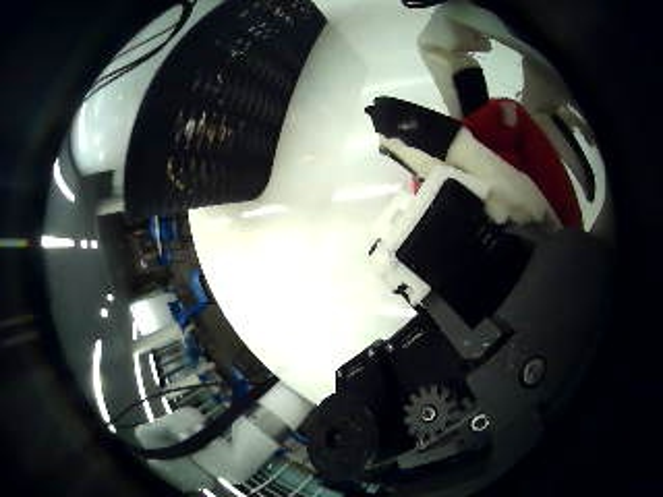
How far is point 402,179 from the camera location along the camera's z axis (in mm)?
98

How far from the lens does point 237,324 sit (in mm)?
277

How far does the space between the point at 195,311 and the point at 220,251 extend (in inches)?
67.64

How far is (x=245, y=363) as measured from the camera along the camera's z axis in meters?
2.402

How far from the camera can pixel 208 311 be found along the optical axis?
2.846 metres

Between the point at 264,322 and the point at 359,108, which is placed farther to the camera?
the point at 264,322

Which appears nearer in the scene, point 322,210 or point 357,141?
point 357,141

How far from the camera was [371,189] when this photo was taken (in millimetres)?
110

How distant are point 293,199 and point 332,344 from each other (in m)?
0.160

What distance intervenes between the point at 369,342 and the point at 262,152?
21.5cm

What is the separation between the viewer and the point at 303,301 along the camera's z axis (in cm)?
16.4

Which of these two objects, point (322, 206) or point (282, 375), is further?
point (282, 375)

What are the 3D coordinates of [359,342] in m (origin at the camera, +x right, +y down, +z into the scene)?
(0.031, 0.097, 0.137)

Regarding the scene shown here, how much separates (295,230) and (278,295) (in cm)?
8.7

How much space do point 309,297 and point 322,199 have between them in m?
0.099

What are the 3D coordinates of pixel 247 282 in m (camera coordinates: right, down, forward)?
(-0.123, 0.057, 0.217)

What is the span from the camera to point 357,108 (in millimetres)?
101

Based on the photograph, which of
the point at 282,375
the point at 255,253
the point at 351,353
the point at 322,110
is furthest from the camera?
the point at 282,375

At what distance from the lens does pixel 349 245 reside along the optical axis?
0.127m

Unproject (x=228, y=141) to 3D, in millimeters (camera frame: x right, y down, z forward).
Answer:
(-83, -86, 100)

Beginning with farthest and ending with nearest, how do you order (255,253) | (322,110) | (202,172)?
(255,253) → (322,110) → (202,172)

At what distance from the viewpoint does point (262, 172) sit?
0.146m

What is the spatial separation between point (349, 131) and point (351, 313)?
159 millimetres
